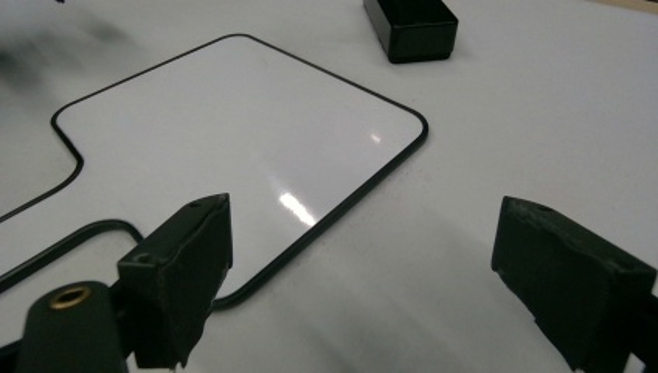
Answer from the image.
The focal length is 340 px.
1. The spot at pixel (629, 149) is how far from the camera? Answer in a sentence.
The camera is 18.0 centimetres from the spot at pixel (629, 149).
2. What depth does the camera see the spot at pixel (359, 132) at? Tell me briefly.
Estimated at 19.2 centimetres.
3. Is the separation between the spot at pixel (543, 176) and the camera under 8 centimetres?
No.
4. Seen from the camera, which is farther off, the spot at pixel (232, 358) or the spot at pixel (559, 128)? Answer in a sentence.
My answer is the spot at pixel (559, 128).
